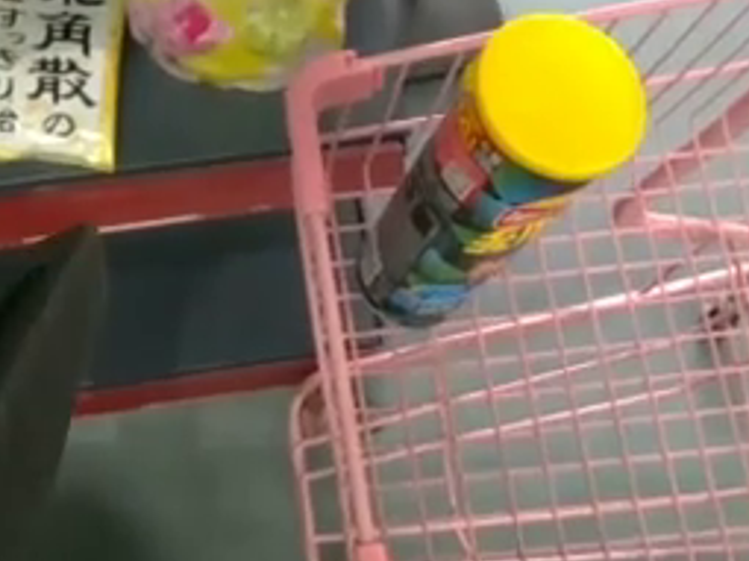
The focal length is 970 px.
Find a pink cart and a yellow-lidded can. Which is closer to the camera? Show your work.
Pink cart: pixel (618, 524), depth ~ 110.0 cm
Yellow-lidded can: pixel (547, 118), depth ~ 34.1 cm
Depths: 34.1 < 110.0
Closer to the camera: yellow-lidded can
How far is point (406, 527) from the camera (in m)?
1.075
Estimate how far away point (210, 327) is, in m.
1.027
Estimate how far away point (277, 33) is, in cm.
62.3
